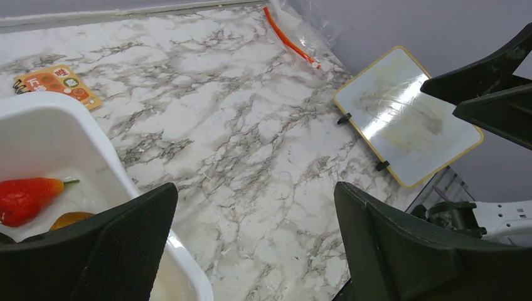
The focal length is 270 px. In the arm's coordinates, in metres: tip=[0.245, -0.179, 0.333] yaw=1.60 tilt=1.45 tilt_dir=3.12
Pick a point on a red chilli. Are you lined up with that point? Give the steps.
Red chilli: at (24, 197)
Spot straight below the gripper: (179, 273)
Error right in the picture: about -0.200 m
Error up in the picture: about 0.066 m
Picture right, in the arm's axes = (cos(yaw), sin(yaw)) = (cos(1.60), sin(1.60)) = (-0.029, 1.000)
Picture up, in the arm's axes = (-sin(yaw), cos(yaw)) = (-1.000, -0.029)
Move = error right * picture right + error up * picture up = -0.200 * (-0.029, 1.000) + 0.066 * (-1.000, -0.029) = (-0.060, -0.202) m
New position = tip + move = (0.245, -0.179) + (-0.060, -0.202) = (0.185, -0.381) m
Distance to move = sqrt((-0.060)^2 + (-0.202)^2) = 0.211 m
Lined up (within 0.02 m)? 0.211 >= 0.02, so no
